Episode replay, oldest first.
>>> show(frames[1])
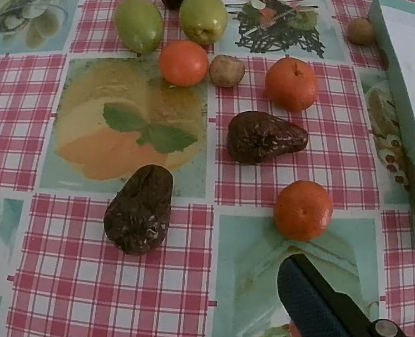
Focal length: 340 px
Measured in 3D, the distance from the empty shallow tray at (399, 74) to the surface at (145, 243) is 23 cm.
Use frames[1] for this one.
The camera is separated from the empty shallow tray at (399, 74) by 24 cm.
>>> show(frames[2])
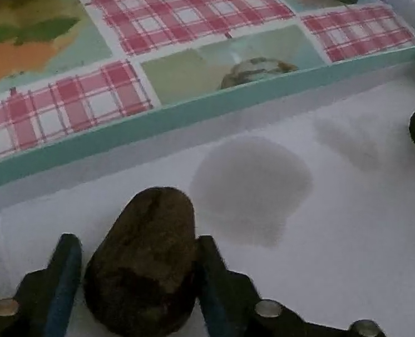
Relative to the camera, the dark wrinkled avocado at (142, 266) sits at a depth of 10 cm.
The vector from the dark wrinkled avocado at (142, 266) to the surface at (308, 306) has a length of 8 cm.
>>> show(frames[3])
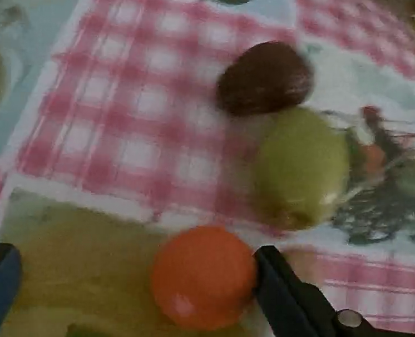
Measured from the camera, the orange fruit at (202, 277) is 10 cm away.
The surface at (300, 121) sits 13 cm from the camera.
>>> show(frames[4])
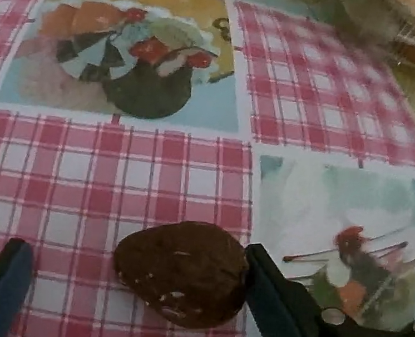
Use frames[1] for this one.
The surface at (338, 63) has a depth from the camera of 28 cm.
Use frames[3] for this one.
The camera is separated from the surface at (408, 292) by 15 cm.
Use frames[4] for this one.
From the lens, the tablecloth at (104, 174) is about 13 cm away.
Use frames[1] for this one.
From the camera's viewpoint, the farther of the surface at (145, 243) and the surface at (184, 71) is the surface at (184, 71).
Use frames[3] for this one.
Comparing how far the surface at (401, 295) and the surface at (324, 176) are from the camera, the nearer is the surface at (324, 176).
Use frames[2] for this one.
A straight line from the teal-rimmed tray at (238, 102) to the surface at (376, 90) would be 12 cm long.
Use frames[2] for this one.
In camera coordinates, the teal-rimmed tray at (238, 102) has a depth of 15 cm.
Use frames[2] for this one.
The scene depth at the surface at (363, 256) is 15 cm.
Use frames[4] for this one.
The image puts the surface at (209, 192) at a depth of 14 cm.
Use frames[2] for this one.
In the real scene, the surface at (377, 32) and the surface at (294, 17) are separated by 8 cm, point to point.
